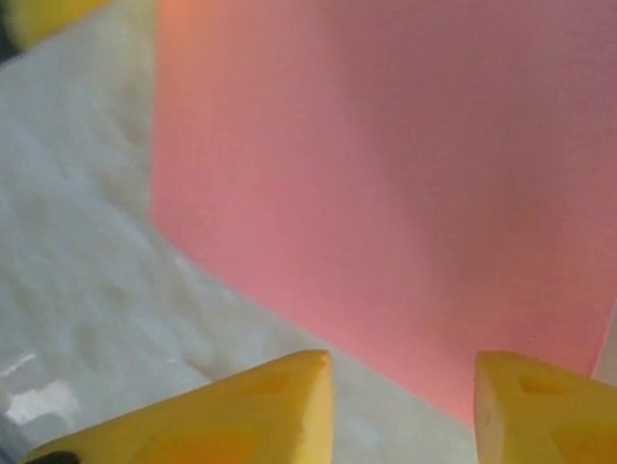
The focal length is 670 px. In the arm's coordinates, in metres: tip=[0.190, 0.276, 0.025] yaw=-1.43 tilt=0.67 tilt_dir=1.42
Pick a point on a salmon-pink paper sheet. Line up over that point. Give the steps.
Salmon-pink paper sheet: at (429, 32)
Where the gripper would land: (464, 334)
Gap right in the image ≈ -0.006 m
Gap up in the image ≈ 0.047 m
Image right, in the arm's axes = (cos(yaw), sin(yaw)) = (cos(-1.43), sin(-1.43)) = (0.140, -0.990)
Image up, in the arm's axes = (-sin(yaw), cos(yaw)) = (0.990, 0.140)
Move = gap right · image right + gap up · image up = -0.006 · (0.140, -0.990) + 0.047 · (0.990, 0.140) = (0.046, 0.013) m
Target = tip + move = (0.190, 0.276) + (0.046, 0.013) = (0.236, 0.289) m
Distance to move = √(0.046² + 0.013²) = 0.048 m
Lined up before moving (within 0.02 m)? 0.048 ≥ 0.02, so no
